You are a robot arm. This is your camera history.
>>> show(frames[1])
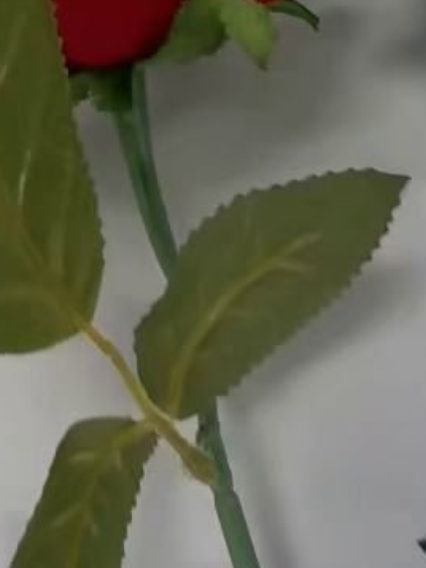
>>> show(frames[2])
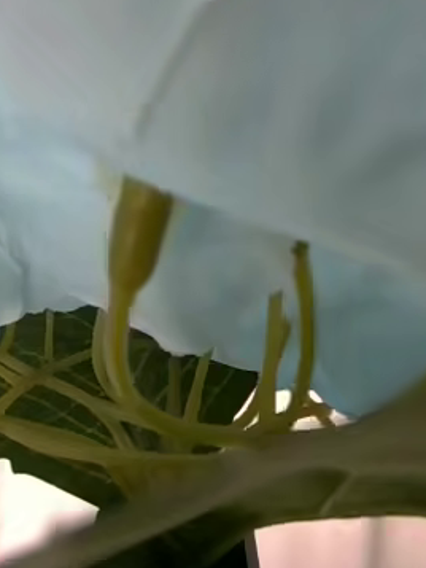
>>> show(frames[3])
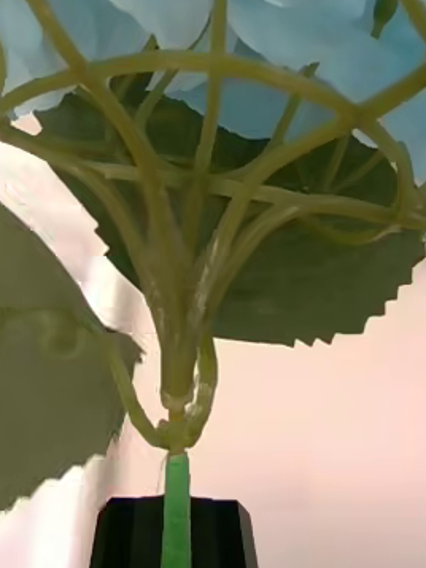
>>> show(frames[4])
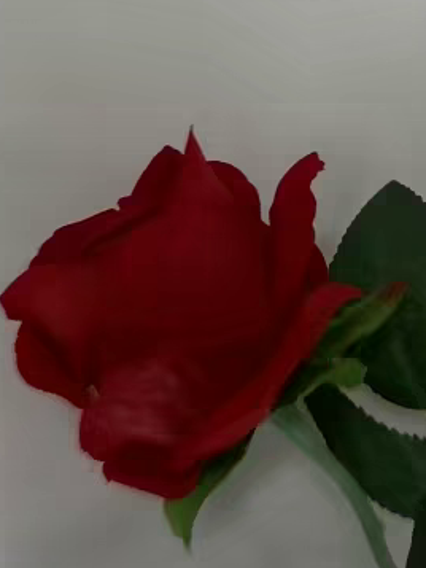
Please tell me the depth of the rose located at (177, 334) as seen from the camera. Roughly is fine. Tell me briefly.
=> Maybe 13 cm.
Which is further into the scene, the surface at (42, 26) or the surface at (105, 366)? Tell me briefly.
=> The surface at (42, 26) sits farther back.
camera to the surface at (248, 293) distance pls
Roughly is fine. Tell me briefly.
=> It's 13 cm away.
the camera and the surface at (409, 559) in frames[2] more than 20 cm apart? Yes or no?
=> Yes.
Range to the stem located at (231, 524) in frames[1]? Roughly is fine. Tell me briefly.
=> It's 15 cm away.
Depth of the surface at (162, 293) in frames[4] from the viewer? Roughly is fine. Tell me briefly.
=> Depth: 13 cm.
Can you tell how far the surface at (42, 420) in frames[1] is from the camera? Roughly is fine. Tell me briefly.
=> 16 cm or so.
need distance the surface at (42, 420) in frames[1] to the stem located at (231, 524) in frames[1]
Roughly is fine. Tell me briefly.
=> 5 cm or so.
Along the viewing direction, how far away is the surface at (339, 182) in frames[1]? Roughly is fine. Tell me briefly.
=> The surface at (339, 182) in frames[1] sits about 11 cm away.
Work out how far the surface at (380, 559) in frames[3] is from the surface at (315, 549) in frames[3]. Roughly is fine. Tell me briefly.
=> 3 cm or so.
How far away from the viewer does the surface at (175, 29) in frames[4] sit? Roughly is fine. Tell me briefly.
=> About 20 cm.
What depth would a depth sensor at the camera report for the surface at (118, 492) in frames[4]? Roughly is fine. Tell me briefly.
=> Roughly 18 cm.
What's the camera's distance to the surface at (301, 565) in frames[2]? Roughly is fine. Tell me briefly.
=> Maybe 39 cm.
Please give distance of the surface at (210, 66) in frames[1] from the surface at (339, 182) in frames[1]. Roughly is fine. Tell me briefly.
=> The distance is about 6 cm.
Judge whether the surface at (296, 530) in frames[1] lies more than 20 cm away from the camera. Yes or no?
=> No.
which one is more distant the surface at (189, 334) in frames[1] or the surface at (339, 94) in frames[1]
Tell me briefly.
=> The surface at (339, 94) in frames[1] lies farther out.
